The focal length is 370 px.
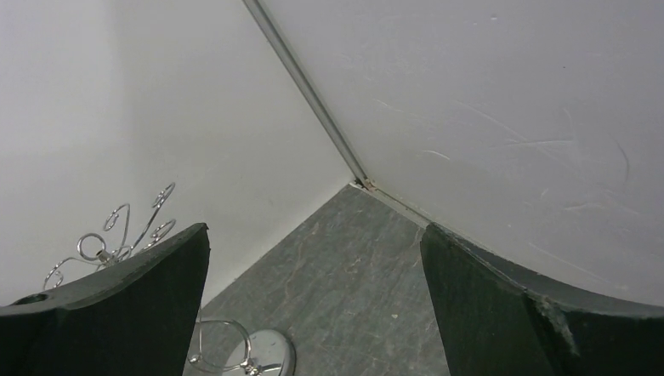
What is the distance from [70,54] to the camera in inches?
24.24

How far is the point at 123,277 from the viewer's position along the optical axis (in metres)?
0.087

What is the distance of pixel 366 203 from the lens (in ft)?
2.683

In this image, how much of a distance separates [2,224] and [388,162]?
2.414ft

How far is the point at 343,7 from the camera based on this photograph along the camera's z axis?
47.6cm

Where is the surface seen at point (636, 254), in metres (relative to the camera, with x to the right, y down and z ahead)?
(0.285, 0.063, 0.352)

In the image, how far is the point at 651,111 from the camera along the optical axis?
0.249m

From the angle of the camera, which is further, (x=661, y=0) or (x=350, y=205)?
(x=350, y=205)

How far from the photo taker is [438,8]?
342 mm

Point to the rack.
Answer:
(106,257)

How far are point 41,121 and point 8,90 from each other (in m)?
0.064

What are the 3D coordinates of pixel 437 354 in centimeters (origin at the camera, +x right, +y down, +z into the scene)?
(14.2, 22.4, 49.9)

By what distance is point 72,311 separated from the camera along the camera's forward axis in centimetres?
6.4

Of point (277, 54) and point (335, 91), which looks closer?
point (335, 91)

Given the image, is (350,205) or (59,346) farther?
(350,205)

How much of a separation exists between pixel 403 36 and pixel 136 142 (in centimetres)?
55.4

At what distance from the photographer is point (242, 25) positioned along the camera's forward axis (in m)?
0.720

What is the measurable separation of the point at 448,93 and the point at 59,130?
0.664 meters
